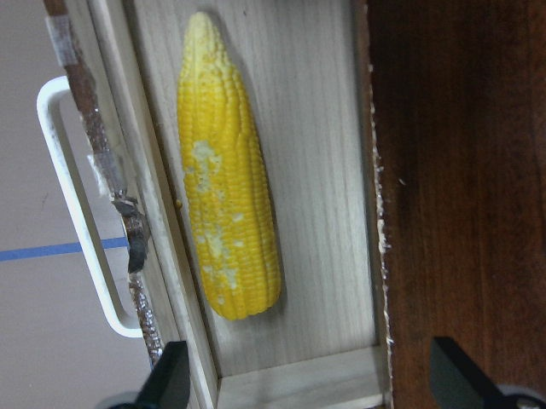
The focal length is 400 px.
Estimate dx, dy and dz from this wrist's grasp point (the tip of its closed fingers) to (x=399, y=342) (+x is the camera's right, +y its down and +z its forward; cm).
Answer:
(5.5, 1.7, 5.6)

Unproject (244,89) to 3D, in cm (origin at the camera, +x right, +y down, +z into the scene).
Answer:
(-1.8, -6.7, 22.6)

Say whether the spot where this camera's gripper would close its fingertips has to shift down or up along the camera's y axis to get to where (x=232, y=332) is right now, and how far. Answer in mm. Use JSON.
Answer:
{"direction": "down", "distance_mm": 34}

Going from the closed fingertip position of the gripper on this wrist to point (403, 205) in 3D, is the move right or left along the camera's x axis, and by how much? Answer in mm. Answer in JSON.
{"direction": "right", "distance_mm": 51}

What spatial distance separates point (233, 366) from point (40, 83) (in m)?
0.293

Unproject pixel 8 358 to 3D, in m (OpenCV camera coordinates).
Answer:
(-0.279, 0.159, 0.410)

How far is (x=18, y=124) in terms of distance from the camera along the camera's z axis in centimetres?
35.4

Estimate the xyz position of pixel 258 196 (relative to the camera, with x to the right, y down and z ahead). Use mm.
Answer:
(-10, -6, 232)

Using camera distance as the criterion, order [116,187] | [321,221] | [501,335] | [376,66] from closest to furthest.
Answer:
[376,66]
[116,187]
[501,335]
[321,221]

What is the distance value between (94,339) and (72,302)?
0.156 feet

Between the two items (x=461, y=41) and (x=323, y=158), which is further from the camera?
(x=323, y=158)

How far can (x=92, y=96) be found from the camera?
7.20 inches

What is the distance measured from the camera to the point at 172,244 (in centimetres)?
23.1

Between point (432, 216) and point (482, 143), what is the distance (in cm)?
4.2

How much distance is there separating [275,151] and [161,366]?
0.512ft

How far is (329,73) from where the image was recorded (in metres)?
0.241

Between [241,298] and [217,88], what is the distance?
125 millimetres

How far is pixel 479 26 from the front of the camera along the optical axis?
0.175 meters

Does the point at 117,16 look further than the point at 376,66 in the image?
Yes

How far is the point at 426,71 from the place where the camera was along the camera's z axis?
0.178m

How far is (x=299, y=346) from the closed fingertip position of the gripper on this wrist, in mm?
146

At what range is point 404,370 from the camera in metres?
0.222

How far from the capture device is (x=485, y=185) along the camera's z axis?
19.7cm

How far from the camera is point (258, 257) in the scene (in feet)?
0.778

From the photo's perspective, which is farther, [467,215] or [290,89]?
[290,89]

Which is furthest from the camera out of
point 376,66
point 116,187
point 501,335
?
point 501,335

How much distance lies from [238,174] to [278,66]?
70mm
